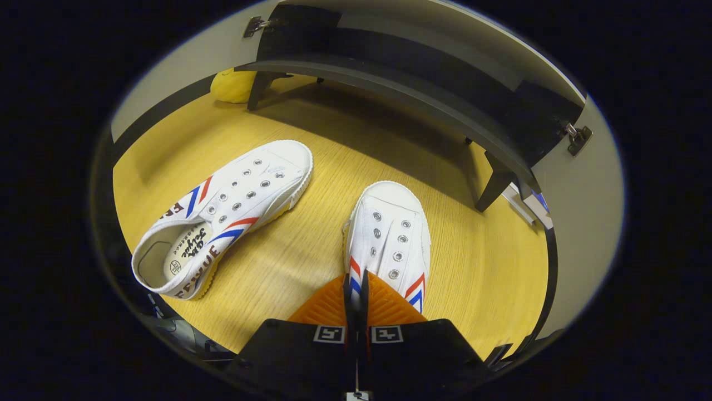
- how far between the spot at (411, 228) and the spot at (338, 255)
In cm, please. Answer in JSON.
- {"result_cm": 6.8}
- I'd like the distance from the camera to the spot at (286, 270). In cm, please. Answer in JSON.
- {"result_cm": 12.5}
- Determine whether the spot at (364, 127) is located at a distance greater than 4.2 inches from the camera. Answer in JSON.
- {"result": true}
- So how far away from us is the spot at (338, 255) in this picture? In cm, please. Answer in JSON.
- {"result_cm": 14.5}
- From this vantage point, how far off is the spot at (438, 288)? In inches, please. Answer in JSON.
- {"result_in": 5.9}
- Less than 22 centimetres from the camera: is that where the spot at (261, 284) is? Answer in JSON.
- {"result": true}
